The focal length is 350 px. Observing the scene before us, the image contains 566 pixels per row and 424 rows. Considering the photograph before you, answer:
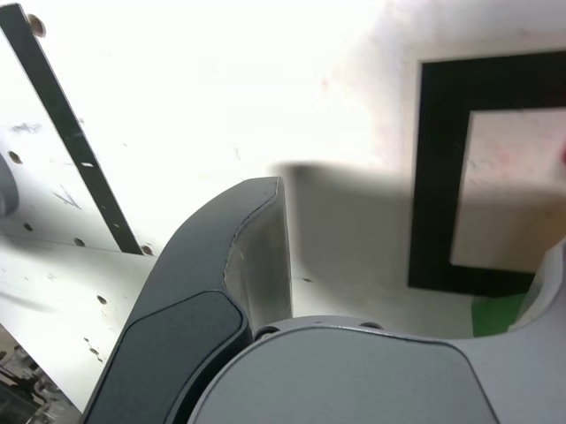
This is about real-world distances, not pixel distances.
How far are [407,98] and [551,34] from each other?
0.04m

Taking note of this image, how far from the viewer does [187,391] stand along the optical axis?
0.191 feet

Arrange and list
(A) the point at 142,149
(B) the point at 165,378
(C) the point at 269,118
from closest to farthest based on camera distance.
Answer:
(B) the point at 165,378
(C) the point at 269,118
(A) the point at 142,149

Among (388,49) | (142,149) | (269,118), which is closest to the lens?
(388,49)

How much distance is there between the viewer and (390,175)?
0.14 m

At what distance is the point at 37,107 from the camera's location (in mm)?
189

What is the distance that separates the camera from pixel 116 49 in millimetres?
152

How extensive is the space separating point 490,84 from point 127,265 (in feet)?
0.79

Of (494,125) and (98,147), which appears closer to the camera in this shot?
(494,125)

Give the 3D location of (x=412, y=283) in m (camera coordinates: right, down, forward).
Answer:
(0.065, 0.035, 0.170)

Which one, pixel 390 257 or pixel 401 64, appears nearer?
pixel 401 64

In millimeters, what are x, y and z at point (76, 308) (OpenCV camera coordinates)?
(-193, 91, 324)

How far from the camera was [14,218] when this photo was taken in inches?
10.51

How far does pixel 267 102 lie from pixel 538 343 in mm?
119

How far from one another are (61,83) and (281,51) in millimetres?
121

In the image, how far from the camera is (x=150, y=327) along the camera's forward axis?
7.0 centimetres

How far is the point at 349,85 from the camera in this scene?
0.418 feet

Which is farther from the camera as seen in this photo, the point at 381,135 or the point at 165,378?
the point at 381,135

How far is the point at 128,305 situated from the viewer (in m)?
0.28

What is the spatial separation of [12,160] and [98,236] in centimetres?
7.2

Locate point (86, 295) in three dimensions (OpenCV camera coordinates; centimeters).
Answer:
(-17.1, 7.3, 30.1)

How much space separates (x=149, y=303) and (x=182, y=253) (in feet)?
0.05

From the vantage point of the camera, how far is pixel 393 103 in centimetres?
12.6
